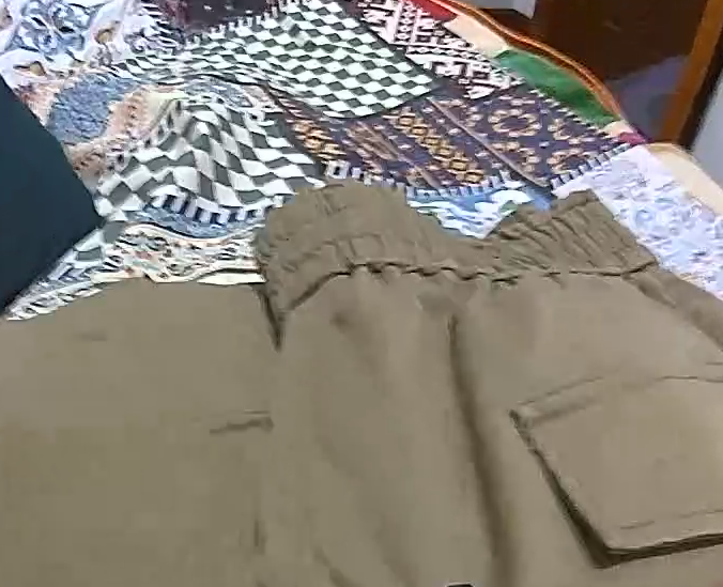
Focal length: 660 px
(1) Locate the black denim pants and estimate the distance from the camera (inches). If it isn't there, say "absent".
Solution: absent
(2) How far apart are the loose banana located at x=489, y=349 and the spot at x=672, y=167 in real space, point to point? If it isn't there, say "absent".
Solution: absent
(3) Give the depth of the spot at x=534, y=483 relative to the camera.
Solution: It's roughly 6.1 inches from the lens.
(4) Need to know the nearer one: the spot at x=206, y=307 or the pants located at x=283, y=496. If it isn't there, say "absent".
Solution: Should be the pants located at x=283, y=496.
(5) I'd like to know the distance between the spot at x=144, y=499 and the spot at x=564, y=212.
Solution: Close to 8.5 inches.
